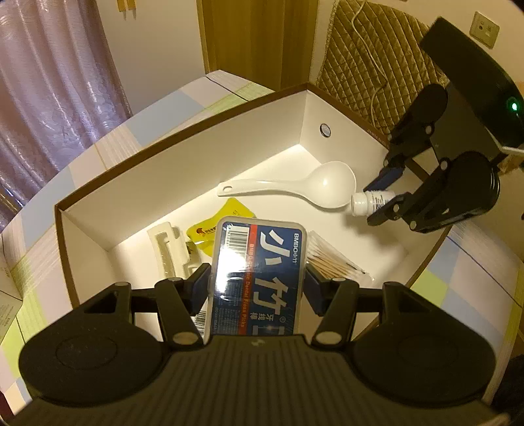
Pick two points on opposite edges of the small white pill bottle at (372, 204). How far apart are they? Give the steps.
Actual span ≈ 2.1 cm
Edge pixels: (372, 191), (373, 213)
Span in pixels = √((373 − 372)² + (213 − 191)²) = 22 px
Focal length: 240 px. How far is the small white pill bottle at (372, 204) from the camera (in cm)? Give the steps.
Distance from the camera = focal length × actual span / span in pixels = 240 × 2.1 / 22 = 22.9 cm
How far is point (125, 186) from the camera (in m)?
0.235
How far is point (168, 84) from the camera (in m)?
0.709
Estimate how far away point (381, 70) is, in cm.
61.0
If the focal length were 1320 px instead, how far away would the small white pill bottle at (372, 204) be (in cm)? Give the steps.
Distance from the camera = focal length × actual span / span in pixels = 1320 × 2.1 / 22 = 126.0 cm
